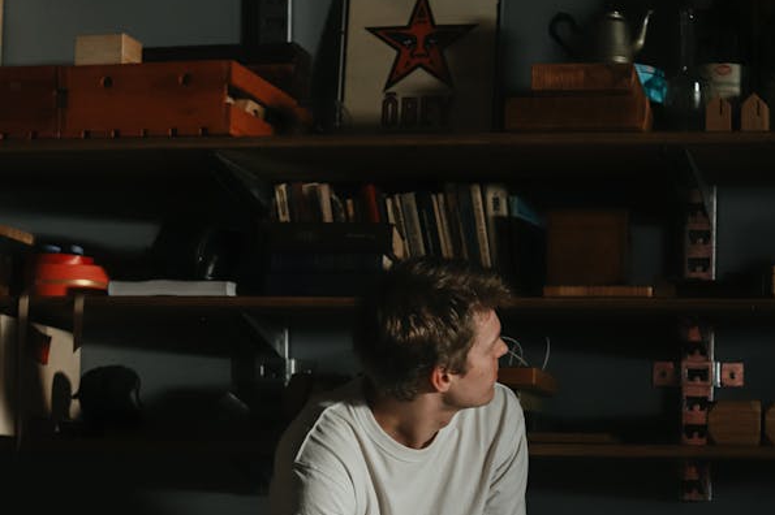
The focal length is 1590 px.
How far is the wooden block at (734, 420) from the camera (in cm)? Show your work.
Edges: (707, 422), (762, 422)
Actual span ~ 10.7 cm
Apparent span = 762 - 707 = 55 px
Depth = focal length * actual span / apparent span = 1590 * 10.7 / 55 = 309.3 cm
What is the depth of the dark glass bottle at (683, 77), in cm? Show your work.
Edges: (692, 11), (680, 129)
Actual span ~ 23.4 cm
Apparent span = sqrt((692 - 680)**2 + (129 - 11)**2) = 119 px
Depth = focal length * actual span / apparent span = 1590 * 23.4 / 119 = 312.7 cm
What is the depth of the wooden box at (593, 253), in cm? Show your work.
Edges: (545, 248), (629, 248)
Actual span ~ 16.9 cm
Apparent span = 629 - 545 = 84 px
Depth = focal length * actual span / apparent span = 1590 * 16.9 / 84 = 319.9 cm
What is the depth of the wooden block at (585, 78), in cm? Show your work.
Edges: (530, 79), (637, 79)
Actual span ~ 20.8 cm
Apparent span = 637 - 530 = 107 px
Depth = focal length * actual span / apparent span = 1590 * 20.8 / 107 = 309.1 cm
